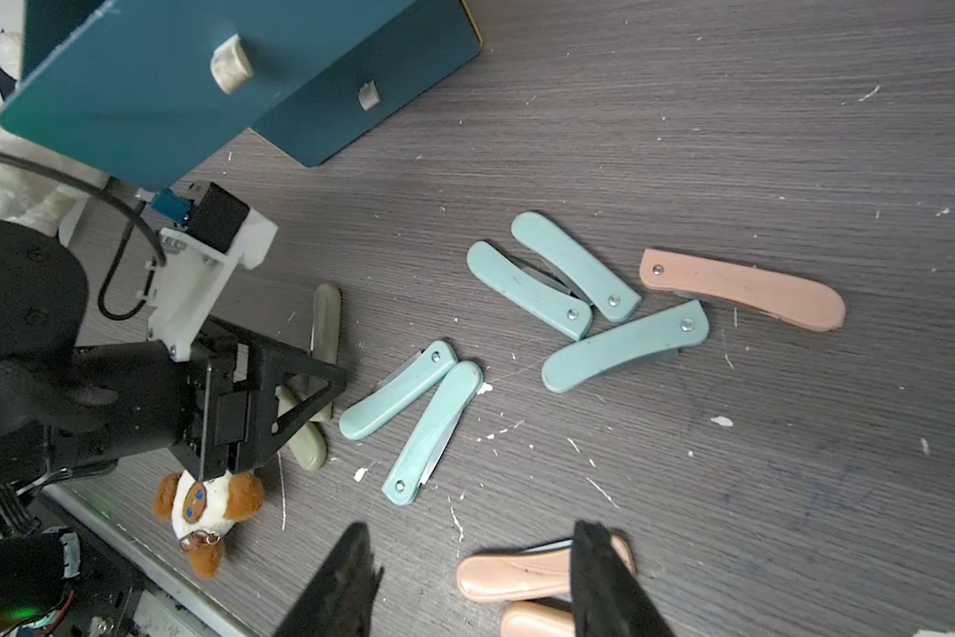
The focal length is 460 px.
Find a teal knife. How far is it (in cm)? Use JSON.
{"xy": [462, 381], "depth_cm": 30.1}
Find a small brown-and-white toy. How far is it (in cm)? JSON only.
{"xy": [205, 507], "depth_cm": 32.8}
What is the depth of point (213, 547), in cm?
33.1
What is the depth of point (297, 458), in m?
0.339
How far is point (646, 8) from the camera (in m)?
0.330
